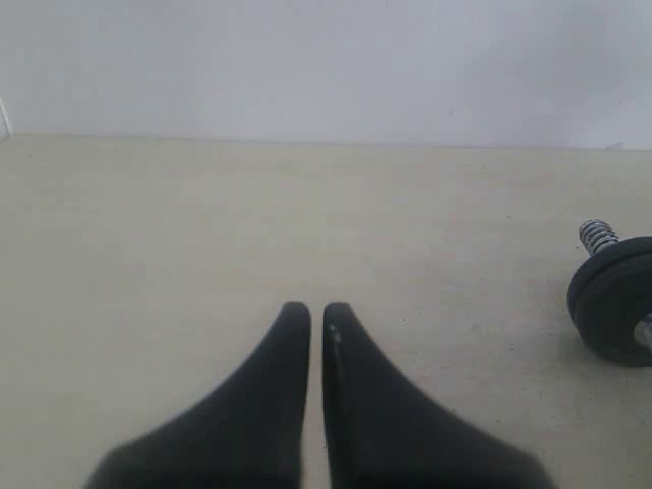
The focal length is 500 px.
what is distance of point column 369, row 160 to the camera
Answer in mm. Just the number.
601

What's the z-distance of point column 180, row 271 from the camera? Answer in mm. Just the number.
416

How far is point column 599, row 382 from where the picture was taken? Answer in mm. Just the number.
325

From the camera's point of view, which is nearer: point column 31, row 450 or point column 21, row 322?
point column 31, row 450

From where this photo was taken, how far away is point column 33, row 117? Answer in mm. Just the number.
624

Is the camera more than 700 mm away from point column 25, row 29?
no

